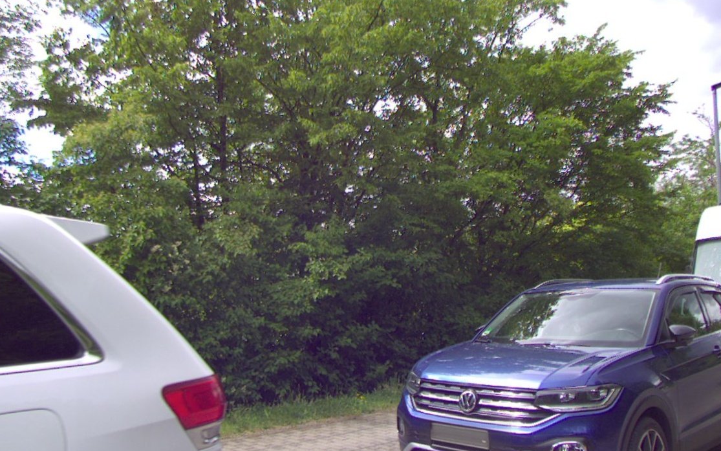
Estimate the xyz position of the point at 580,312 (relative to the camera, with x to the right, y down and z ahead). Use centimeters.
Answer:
(206, 80, 625)

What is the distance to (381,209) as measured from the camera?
34.2 feet

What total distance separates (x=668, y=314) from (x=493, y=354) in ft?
6.26

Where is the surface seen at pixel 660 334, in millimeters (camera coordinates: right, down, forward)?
(2094, 751, 4705)

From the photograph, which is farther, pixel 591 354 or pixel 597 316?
pixel 597 316

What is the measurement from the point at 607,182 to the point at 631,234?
270cm

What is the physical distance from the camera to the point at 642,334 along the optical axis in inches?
187

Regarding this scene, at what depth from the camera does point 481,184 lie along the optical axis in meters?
10.5

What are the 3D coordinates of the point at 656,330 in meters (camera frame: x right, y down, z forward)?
(2.07, 0.72, 4.71)

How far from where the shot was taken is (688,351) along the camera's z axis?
4826 millimetres

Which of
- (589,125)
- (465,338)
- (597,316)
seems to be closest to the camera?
(465,338)

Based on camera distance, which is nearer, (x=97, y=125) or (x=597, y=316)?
(x=597, y=316)

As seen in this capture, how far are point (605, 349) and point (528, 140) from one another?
7.92 metres

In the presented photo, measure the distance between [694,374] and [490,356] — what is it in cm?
146

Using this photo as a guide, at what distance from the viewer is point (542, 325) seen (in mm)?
6437

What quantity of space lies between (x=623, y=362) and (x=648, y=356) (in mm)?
407

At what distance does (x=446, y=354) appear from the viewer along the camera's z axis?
16.2 feet

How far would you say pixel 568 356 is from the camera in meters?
4.34

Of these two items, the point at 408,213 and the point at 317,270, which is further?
the point at 408,213

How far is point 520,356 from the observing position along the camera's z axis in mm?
4536

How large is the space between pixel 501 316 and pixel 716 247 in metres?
5.31

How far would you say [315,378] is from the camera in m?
8.99

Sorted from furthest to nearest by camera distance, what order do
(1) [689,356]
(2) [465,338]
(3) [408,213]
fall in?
(3) [408,213] → (2) [465,338] → (1) [689,356]
